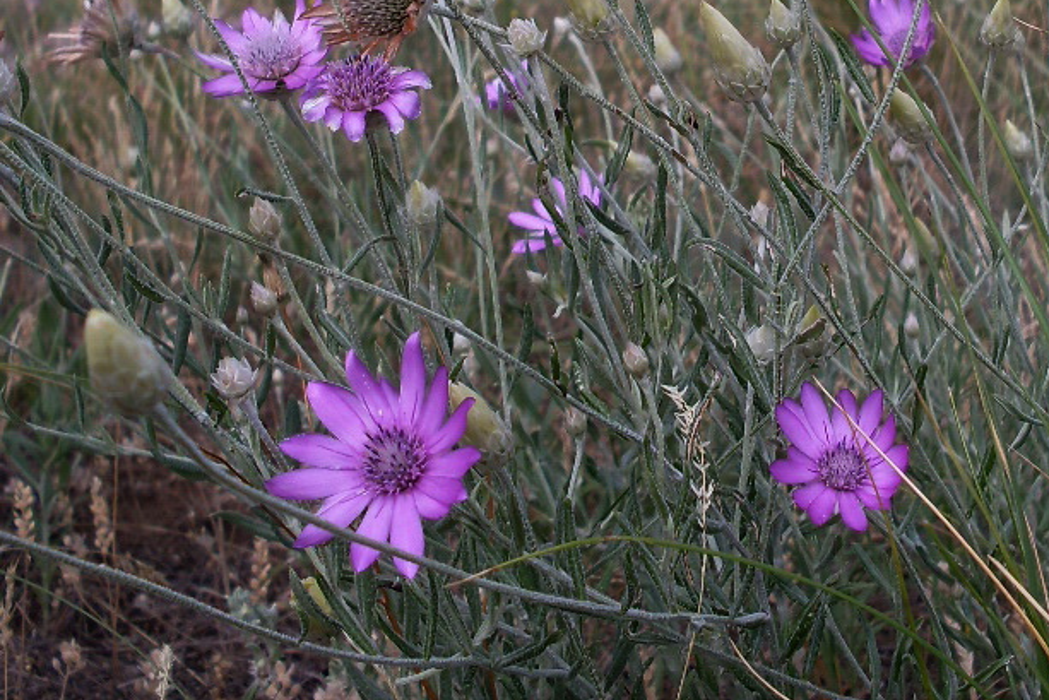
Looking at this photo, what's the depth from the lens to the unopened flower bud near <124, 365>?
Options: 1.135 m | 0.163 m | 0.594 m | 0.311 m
0.311 m
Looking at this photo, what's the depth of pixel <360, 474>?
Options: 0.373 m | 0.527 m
0.373 m
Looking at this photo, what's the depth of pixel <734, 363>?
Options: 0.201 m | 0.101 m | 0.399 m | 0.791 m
0.399 m
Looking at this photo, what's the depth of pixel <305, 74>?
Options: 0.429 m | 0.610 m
0.429 m
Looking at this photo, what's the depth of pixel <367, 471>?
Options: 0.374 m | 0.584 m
0.374 m
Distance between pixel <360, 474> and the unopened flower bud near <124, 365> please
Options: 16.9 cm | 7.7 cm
7.7 cm
